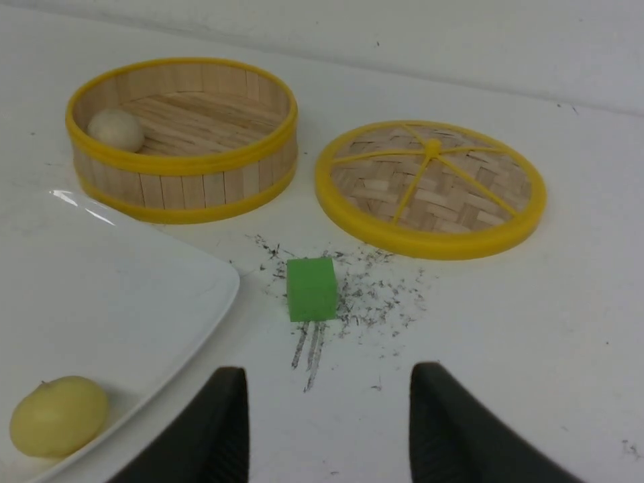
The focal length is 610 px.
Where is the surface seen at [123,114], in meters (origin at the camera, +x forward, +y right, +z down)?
(0.578, -0.189, -0.121)

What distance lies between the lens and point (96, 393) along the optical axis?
0.355m

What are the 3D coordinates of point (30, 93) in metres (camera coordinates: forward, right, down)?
(0.730, -0.352, -0.178)

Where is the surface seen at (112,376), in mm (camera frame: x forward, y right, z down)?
(403, -141, 91)

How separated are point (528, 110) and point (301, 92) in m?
0.280

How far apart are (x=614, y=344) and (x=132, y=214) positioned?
0.411 m

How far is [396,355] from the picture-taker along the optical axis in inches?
17.27

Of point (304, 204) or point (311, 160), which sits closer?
point (304, 204)

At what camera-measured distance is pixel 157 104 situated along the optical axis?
658 millimetres

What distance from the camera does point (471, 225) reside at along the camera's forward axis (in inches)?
21.06

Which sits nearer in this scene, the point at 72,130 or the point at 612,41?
the point at 72,130

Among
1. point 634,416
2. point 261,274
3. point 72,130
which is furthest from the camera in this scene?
point 72,130

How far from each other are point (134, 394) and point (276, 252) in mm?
178

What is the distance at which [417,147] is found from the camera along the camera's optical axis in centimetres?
59.8

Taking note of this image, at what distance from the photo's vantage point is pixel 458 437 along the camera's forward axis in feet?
0.285

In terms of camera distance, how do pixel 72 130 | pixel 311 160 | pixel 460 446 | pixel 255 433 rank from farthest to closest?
1. pixel 311 160
2. pixel 72 130
3. pixel 255 433
4. pixel 460 446

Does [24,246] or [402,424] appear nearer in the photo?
[402,424]

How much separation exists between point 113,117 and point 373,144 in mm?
254

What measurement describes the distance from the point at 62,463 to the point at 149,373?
85mm

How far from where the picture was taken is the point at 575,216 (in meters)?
0.587

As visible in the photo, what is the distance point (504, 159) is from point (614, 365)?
24.0cm

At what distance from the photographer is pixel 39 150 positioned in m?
0.631

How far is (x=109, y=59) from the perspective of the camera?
821 mm
